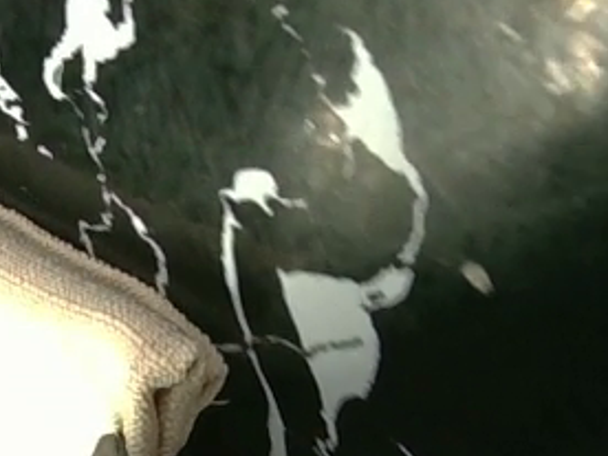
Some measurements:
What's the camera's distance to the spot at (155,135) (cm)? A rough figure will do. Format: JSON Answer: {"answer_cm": 11}
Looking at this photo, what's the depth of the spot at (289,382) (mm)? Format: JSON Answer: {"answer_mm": 115}
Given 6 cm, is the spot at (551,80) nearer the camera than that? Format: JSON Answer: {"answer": false}
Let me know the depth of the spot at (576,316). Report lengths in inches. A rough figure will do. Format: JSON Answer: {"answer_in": 3}
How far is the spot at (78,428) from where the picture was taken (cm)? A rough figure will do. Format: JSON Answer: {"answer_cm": 15}
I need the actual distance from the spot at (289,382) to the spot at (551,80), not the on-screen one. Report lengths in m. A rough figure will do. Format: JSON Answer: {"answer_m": 0.05}
